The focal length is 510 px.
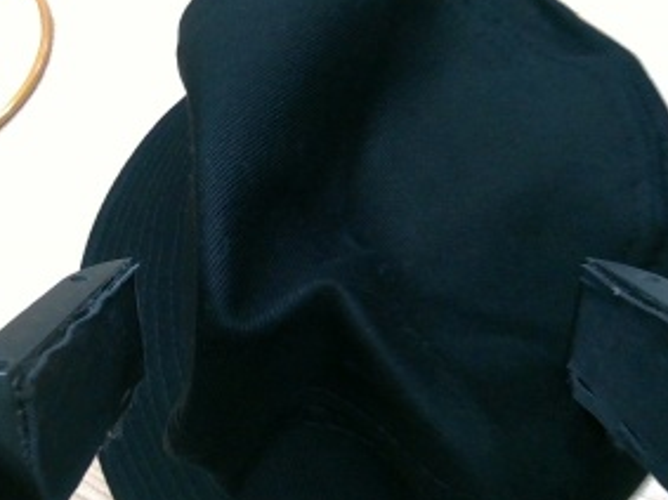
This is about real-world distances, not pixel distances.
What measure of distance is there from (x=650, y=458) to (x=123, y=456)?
18.6 cm

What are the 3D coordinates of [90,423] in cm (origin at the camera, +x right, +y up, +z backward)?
(-3.7, -2.6, -7.5)

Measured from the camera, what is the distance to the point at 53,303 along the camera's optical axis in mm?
75

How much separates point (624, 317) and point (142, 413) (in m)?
0.182

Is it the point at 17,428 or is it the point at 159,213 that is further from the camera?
the point at 159,213

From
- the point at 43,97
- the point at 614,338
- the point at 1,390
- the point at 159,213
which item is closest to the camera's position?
the point at 1,390

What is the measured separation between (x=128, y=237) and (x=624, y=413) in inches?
8.09

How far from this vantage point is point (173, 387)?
0.207m

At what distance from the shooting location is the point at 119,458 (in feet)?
0.655

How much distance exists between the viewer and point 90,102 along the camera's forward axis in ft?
0.872

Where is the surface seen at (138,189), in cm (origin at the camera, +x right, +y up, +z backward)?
(-9.3, 2.9, -23.9)

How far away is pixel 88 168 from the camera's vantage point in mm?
253

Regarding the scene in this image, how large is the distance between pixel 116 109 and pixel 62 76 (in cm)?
3.9

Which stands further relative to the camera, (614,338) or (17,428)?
(614,338)

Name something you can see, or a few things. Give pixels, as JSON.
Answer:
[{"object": "hat", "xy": [426, 260]}]

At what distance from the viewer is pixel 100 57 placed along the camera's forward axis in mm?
276

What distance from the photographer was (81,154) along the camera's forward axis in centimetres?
25.5

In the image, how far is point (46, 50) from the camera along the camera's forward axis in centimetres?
27.4
